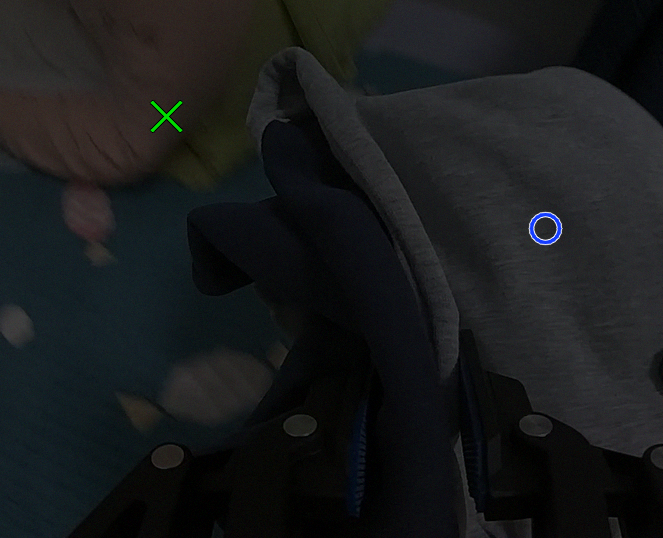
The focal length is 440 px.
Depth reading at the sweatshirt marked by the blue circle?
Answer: 13.2 centimeters
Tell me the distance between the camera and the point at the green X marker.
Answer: 43.6 centimeters
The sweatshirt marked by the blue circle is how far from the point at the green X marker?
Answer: 42.4 centimeters
